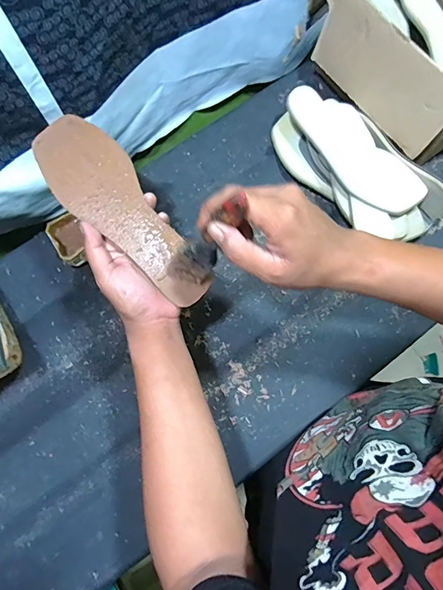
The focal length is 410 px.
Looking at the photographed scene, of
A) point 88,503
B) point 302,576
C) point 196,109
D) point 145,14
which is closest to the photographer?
point 302,576

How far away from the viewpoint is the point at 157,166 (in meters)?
0.64

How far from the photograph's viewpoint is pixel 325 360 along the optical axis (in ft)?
1.95

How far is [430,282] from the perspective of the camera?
0.36m

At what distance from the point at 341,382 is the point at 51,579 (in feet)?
1.51

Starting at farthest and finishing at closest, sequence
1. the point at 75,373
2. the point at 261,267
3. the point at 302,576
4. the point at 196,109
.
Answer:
the point at 196,109 > the point at 75,373 > the point at 261,267 > the point at 302,576

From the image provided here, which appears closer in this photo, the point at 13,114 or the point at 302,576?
the point at 302,576

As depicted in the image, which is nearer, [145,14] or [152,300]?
[152,300]

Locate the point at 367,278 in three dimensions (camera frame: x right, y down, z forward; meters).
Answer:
(0.126, -0.015, 0.355)

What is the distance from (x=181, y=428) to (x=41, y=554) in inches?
12.04

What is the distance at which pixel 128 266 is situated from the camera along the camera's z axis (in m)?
0.42

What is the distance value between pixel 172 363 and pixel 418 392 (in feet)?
0.78

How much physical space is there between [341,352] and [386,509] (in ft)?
1.15

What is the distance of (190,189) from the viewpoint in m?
0.65

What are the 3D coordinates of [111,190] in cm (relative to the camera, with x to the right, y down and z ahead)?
(-11.7, -11.1, 43.7)

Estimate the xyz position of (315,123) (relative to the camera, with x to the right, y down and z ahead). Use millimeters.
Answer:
(139, -252, 605)

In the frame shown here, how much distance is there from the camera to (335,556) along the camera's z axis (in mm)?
256

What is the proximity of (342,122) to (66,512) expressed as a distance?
0.67 meters

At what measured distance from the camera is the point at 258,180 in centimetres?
66.6

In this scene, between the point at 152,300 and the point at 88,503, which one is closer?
the point at 152,300

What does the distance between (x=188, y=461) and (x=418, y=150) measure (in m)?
0.52

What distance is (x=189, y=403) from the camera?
0.42 m

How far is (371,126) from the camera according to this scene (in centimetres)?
61.8
